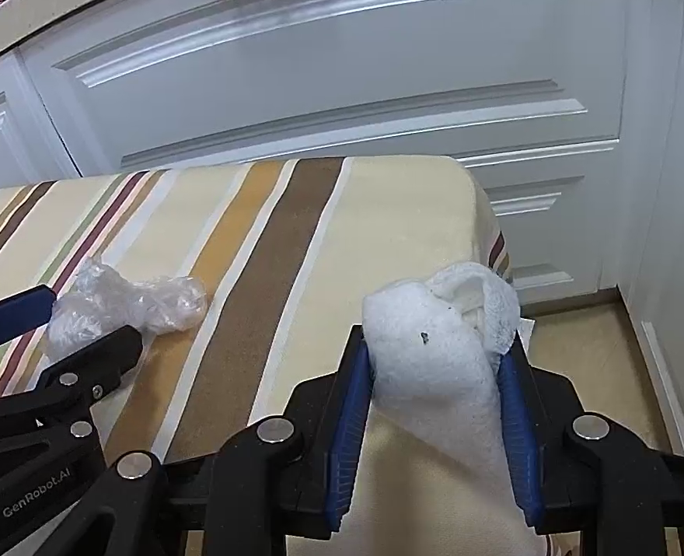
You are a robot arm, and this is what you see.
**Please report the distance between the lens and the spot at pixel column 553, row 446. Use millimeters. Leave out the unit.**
73

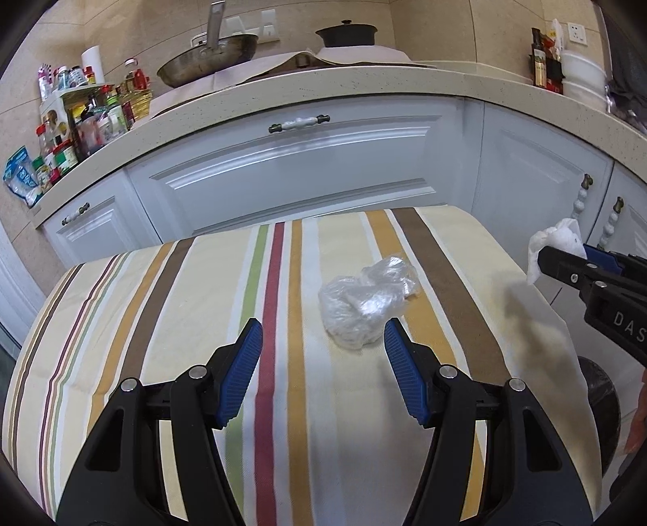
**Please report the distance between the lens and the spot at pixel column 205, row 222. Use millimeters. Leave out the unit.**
519

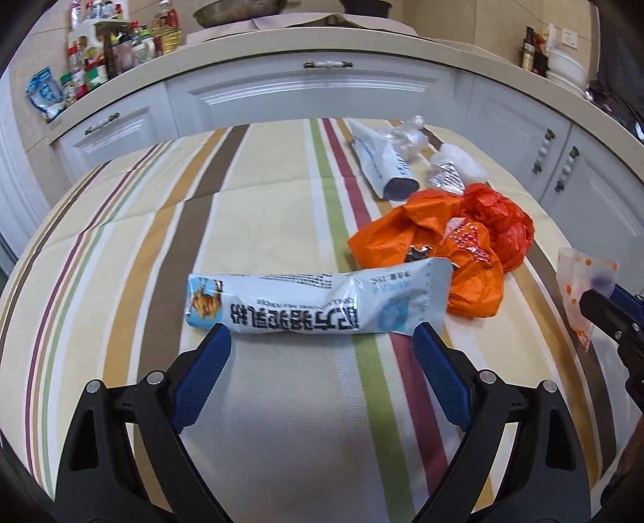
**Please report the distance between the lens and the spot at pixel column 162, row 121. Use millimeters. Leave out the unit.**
442

